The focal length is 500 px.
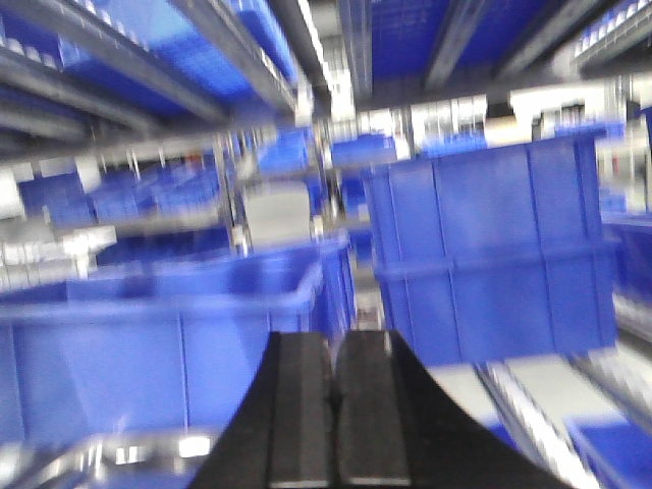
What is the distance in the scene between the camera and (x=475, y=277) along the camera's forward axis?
0.754 m

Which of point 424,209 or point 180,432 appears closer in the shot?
point 180,432

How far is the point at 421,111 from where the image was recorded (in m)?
0.999

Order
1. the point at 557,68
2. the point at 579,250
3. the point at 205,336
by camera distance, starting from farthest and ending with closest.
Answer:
the point at 557,68, the point at 579,250, the point at 205,336

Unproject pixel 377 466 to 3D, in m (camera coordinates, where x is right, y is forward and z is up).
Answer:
(0.008, 0.074, -0.035)

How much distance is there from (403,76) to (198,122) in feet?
1.481

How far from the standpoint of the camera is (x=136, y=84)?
2.853ft

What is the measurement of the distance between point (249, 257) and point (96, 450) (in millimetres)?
356

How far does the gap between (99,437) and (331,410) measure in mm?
648

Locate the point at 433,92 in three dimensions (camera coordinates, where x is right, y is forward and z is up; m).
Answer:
(0.207, 0.976, 0.262)

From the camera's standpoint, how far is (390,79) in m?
0.975

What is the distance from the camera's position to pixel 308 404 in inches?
3.58

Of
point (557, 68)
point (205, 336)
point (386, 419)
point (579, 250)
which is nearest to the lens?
point (386, 419)

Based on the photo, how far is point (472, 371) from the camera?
788mm

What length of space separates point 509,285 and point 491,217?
105 mm

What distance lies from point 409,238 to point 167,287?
41.4 cm

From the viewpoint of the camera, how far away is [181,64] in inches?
32.55

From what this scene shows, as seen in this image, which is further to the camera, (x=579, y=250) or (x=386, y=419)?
(x=579, y=250)

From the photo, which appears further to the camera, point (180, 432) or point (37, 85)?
point (37, 85)

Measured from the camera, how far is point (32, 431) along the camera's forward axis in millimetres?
626

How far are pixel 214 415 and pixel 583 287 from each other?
1.771 feet

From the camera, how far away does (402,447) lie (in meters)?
0.077

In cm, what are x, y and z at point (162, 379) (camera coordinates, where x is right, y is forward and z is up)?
(-19.4, 60.3, -18.1)
